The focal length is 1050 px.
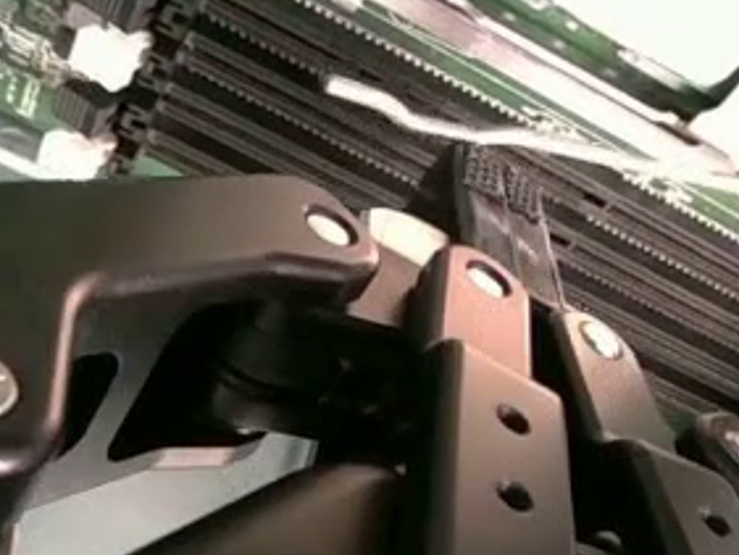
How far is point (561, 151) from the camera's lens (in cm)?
17.0

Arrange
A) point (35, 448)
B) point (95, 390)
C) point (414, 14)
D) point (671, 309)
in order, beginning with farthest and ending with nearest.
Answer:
1. point (671, 309)
2. point (414, 14)
3. point (95, 390)
4. point (35, 448)

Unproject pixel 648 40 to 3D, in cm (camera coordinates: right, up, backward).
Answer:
(3.9, 3.3, -15.0)

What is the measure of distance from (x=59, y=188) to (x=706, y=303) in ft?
0.41

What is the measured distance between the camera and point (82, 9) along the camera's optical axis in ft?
0.52

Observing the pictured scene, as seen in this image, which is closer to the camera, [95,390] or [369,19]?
[95,390]

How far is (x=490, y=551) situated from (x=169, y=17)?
10.1 cm

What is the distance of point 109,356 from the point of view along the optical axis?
9.9 cm

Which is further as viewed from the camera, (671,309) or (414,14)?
(671,309)

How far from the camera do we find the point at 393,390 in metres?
0.12

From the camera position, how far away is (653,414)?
125 mm

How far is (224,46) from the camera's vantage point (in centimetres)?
16.6

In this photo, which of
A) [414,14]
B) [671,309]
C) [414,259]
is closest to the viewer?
[414,259]

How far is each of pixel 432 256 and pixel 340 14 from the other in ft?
0.17

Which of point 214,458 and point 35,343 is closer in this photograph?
point 35,343

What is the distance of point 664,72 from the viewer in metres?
0.16

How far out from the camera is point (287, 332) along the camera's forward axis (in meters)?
0.12

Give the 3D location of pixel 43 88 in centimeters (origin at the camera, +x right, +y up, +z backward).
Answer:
(-5.5, 3.2, -18.2)

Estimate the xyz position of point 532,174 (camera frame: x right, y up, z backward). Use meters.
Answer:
(0.027, 0.016, -0.173)

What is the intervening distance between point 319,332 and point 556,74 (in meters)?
0.07

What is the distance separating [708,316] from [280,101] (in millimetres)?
86

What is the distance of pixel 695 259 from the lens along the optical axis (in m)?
0.18

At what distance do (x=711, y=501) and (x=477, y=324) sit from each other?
32mm
